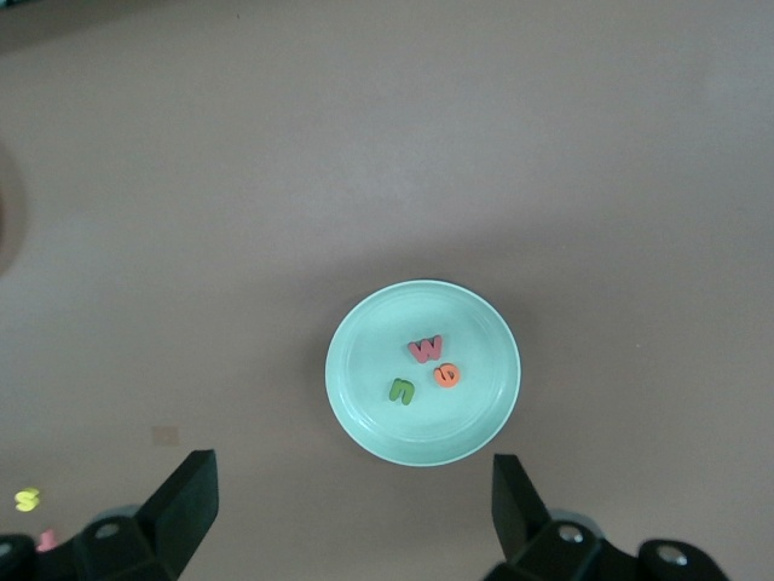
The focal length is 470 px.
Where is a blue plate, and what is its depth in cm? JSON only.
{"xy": [437, 429], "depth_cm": 50.8}
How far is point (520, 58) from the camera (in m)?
0.45
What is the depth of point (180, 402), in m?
0.52
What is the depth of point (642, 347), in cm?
49.1
